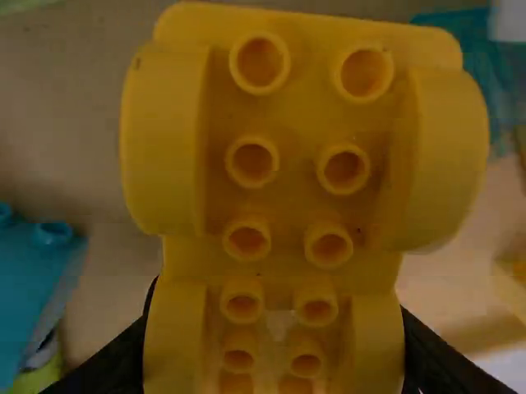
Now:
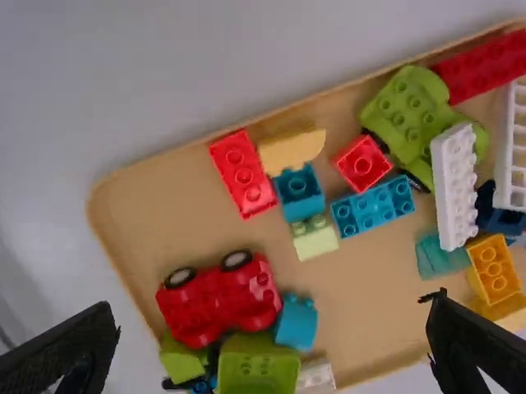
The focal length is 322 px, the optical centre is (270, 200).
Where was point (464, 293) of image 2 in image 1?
[504, 236]
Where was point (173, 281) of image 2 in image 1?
out of view
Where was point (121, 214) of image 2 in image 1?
out of view
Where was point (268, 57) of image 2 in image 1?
out of view
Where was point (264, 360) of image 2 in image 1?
out of view
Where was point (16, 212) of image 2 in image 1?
out of view
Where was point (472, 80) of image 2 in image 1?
out of view
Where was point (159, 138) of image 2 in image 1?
out of view
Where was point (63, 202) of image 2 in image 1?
out of view
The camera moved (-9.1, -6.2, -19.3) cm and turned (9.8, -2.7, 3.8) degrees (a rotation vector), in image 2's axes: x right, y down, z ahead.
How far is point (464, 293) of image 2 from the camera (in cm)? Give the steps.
In image 1: (504, 236)
Lens distortion: small
Without the rotation = (504, 236) rotated by (-9.8, 2.7, -3.8) degrees = (540, 278)
Disparity in x = 540 - 464 = 76 px
Pixels from centre = 540 - 270 = 270 px
Depth = (focal length * move right - pixels from centre * move ahead) / disparity = (322 * (-9.1) - 270 * (-19.3)) / 76 = (-2930.2 - (-5211)) / 76 = 2280.8 / 76 = 30.0 cm
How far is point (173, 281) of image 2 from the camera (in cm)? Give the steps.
In image 1: out of view, so can't triangulate
Depth ~ 26.6 cm
